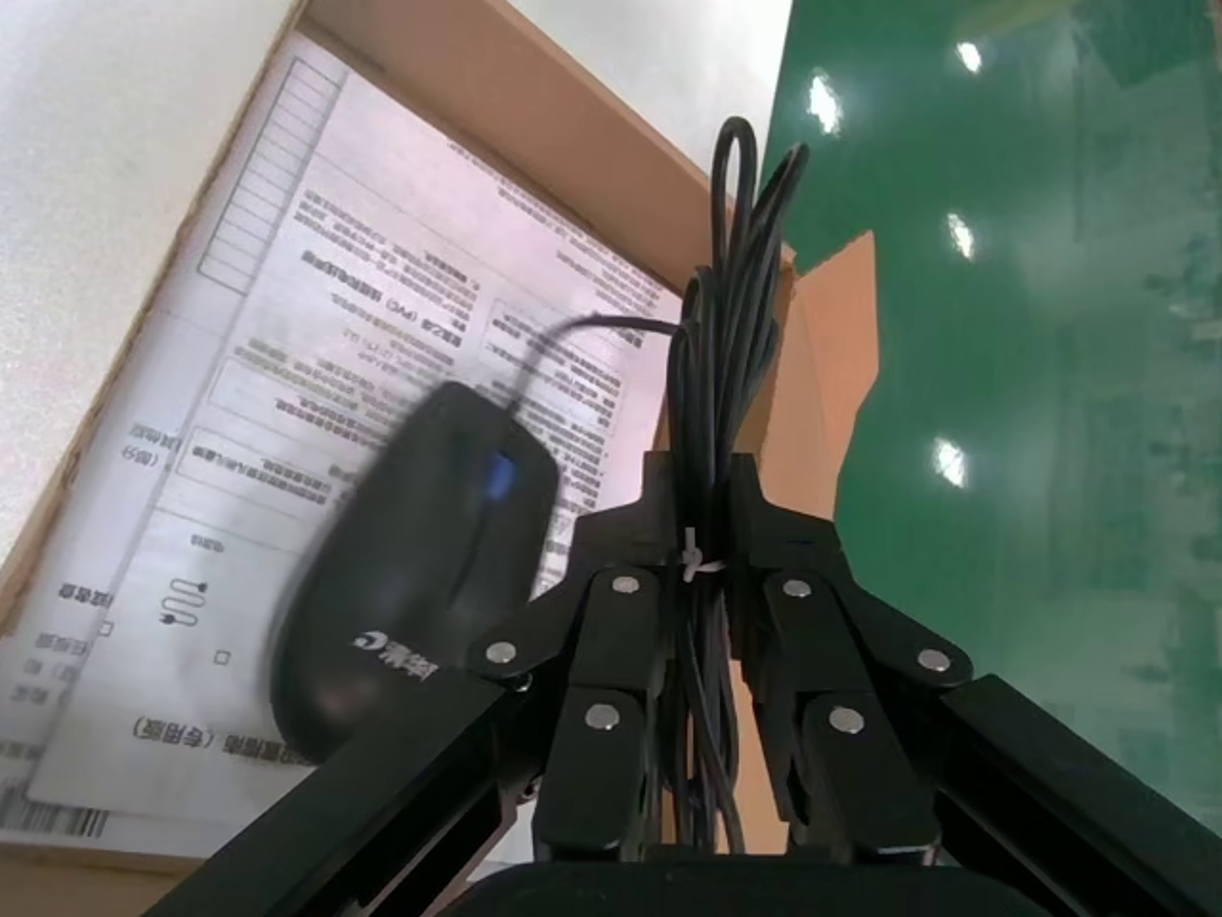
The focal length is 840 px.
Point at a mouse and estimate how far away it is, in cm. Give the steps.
Position in the image: (419, 568)
Edge pixels: (292, 749), (524, 429)
Size in pixels = √((524 - 292)² + (749 - 429)²) = 395 px
Actual size ≈ 10.9 cm
Depth = focal length × actual size / size in pixels = 840 × 10.9 / 395 = 23.2 cm
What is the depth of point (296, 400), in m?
0.225
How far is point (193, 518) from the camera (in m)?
0.206
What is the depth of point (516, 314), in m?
0.268
